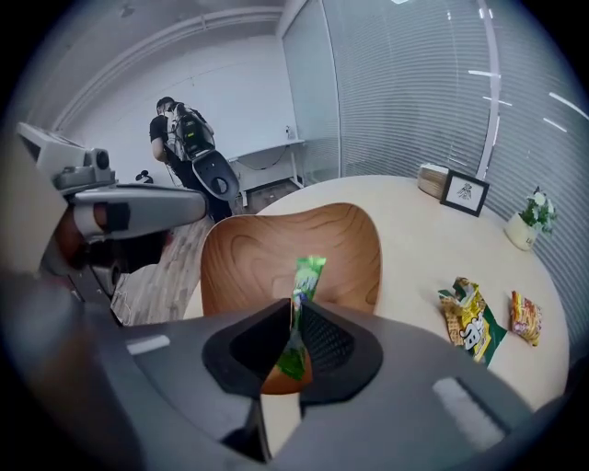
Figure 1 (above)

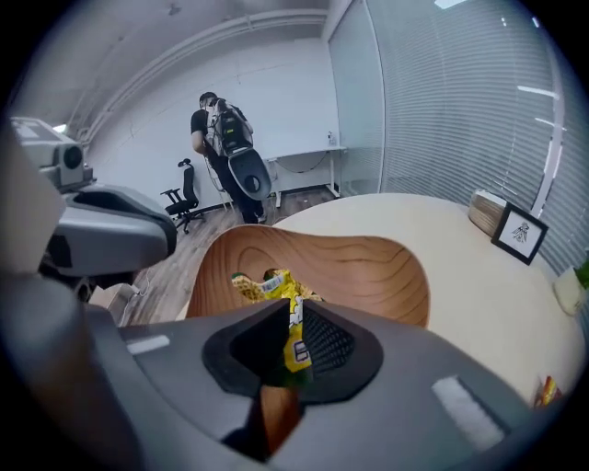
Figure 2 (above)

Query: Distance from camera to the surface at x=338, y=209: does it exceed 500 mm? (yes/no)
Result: No
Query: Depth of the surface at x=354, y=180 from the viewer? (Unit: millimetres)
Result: 1650
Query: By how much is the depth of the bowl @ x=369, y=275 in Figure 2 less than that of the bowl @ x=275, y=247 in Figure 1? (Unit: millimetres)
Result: 95
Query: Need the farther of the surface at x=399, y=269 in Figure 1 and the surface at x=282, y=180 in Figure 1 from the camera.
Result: surface at x=282, y=180 in Figure 1
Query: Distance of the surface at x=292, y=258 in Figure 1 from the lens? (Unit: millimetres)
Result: 236
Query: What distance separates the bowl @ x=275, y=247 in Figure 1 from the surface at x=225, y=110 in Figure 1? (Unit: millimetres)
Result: 2298
